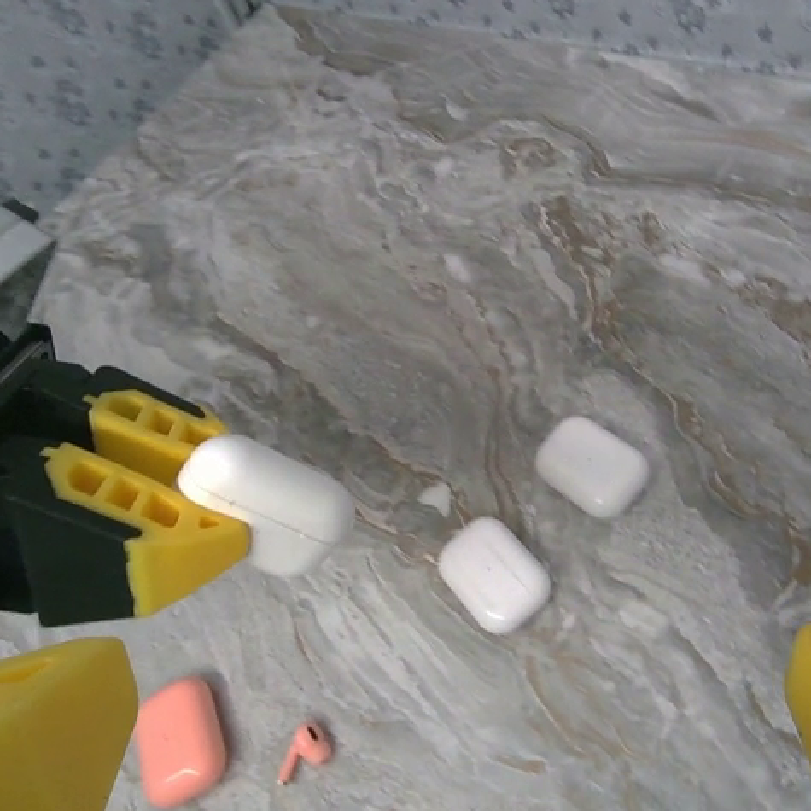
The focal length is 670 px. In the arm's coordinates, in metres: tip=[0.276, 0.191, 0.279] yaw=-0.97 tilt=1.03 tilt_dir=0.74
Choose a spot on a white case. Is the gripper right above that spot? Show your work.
White case: at (267, 499)
Spot straight below the gripper: (593, 784)
Error right in the picture ≈ -0.083 m
Error up in the picture ≈ 0.073 m
Picture right, in the arm's axes = (cos(yaw), sin(yaw)) = (cos(-0.97), sin(-0.97)) = (0.565, -0.825)
Picture up, in the arm's axes = (-sin(yaw), cos(yaw)) = (0.825, 0.565)
Move = error right × picture right + error up × picture up = -0.083 × (0.565, -0.825) + 0.073 × (0.825, 0.565) = (0.013, 0.110) m
Target = tip + move = (0.276, 0.191) + (0.013, 0.110) = (0.289, 0.301) m
Length of the move = √(0.013² + 0.110²) = 0.111 m
Lined up (within 0.02 m)? 0.111 ≥ 0.02, so no
